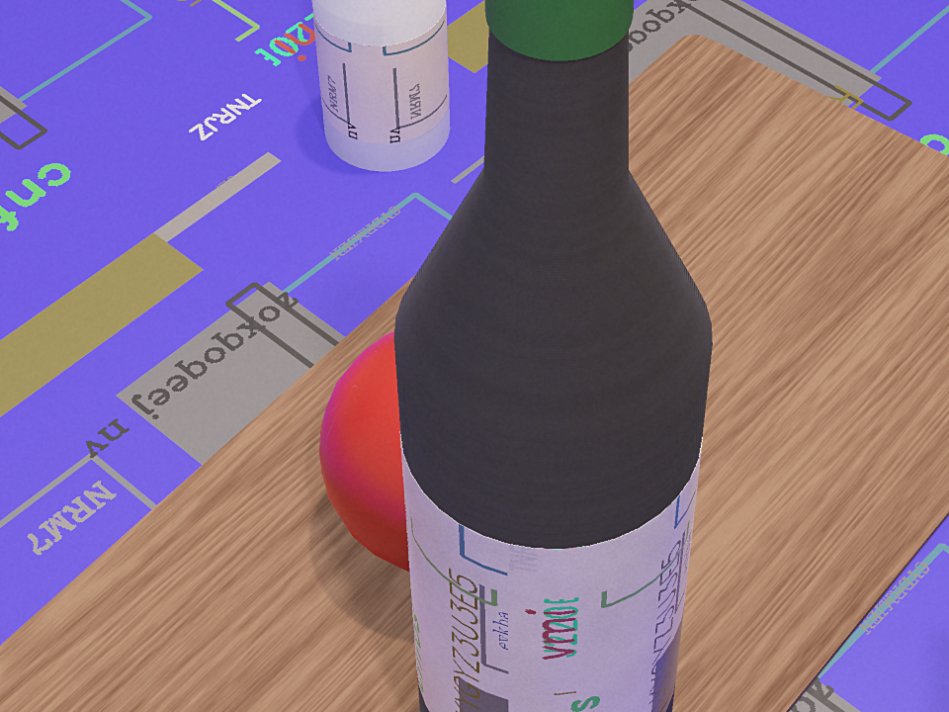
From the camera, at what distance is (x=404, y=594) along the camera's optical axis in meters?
0.67

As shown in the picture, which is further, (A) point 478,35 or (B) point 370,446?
(A) point 478,35

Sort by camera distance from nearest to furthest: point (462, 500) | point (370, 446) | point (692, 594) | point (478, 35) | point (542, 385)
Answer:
point (542, 385) < point (462, 500) < point (370, 446) < point (692, 594) < point (478, 35)

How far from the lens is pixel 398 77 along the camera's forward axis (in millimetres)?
761

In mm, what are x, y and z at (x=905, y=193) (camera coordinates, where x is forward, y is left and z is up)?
(780, -164, 62)

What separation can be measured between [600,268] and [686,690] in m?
0.23

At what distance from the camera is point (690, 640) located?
0.65 metres

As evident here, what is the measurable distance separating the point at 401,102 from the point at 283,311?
0.09 m

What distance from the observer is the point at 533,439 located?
46.4 centimetres

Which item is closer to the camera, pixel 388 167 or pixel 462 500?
pixel 462 500

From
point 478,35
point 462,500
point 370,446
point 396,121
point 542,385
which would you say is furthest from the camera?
point 478,35

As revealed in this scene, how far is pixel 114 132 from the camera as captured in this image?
813 mm

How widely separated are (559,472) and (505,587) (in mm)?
51

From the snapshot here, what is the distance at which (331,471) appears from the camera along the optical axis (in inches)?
25.07

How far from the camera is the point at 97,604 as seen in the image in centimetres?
66.4

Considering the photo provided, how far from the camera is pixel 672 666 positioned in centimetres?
57.5

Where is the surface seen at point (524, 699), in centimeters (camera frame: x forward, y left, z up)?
(54.6, -1.3, -9.1)

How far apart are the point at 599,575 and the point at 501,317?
8.4cm

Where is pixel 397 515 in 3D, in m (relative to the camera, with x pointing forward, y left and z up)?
(0.621, 0.023, -0.048)

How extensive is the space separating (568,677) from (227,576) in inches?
6.70

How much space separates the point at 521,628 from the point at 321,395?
217 millimetres

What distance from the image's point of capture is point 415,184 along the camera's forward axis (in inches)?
31.16

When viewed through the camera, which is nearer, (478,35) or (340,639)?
(340,639)
